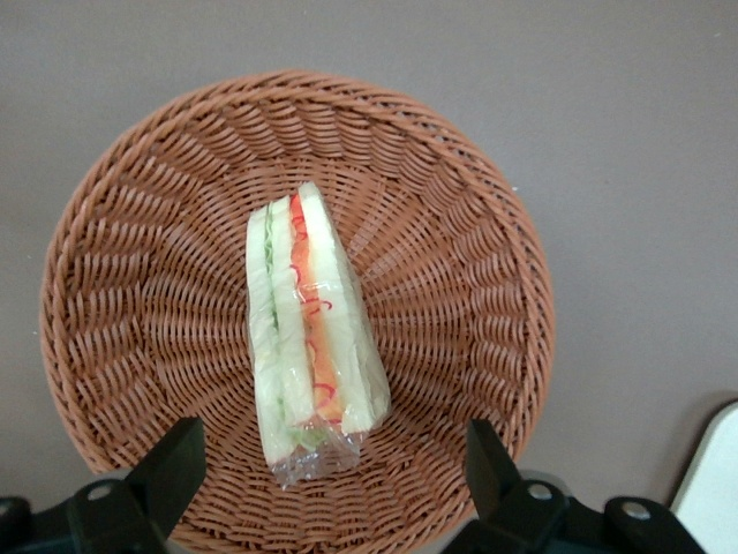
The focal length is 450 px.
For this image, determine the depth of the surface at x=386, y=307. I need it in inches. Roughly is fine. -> About 11 inches from the camera.
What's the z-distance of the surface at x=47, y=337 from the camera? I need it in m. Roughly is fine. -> Close to 0.26 meters.
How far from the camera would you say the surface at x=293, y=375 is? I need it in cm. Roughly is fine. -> 19 centimeters from the camera.
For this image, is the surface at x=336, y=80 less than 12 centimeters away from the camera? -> no
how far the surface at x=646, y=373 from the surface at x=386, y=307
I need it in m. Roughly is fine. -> It's about 0.19 meters.
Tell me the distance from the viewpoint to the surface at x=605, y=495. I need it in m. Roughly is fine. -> Close to 0.32 meters.
